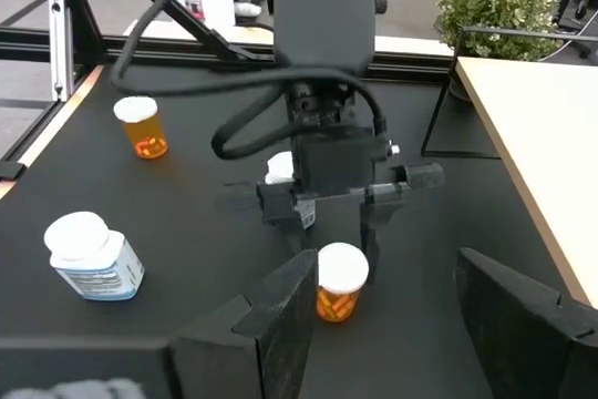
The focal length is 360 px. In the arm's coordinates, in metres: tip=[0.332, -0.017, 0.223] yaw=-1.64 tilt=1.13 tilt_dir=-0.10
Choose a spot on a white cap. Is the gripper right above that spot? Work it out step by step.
White cap: at (341, 282)
Going straight down, the gripper lands: below the image
Error right in the image ≈ -0.006 m
Error up in the image ≈ 0.092 m
Image right, in the arm's axes = (cos(yaw), sin(yaw)) = (cos(-1.64), sin(-1.64)) = (-0.069, -0.998)
Image up, in the arm's axes = (-sin(yaw), cos(yaw)) = (0.998, -0.069)
Move = error right * image right + error up * image up = -0.006 * (-0.069, -0.998) + 0.092 * (0.998, -0.069) = (0.092, 0.000) m
Goal = tip + move = (0.332, -0.017) + (0.092, 0.000) = (0.424, -0.017) m
Distance to move = sqrt(0.092^2 + 0.000^2) = 0.092 m
Lined up (within 0.02 m)? 0.092 >= 0.02, so no
